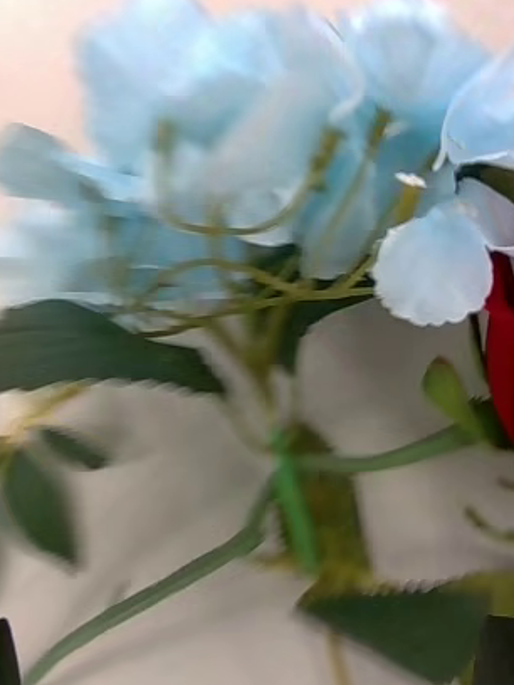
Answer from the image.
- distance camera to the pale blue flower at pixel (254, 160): 13.1 cm
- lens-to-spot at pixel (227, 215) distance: 14.6 cm
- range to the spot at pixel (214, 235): 16.6 cm
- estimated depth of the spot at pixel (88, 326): 17.7 cm
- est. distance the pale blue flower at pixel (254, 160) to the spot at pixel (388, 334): 10.0 cm
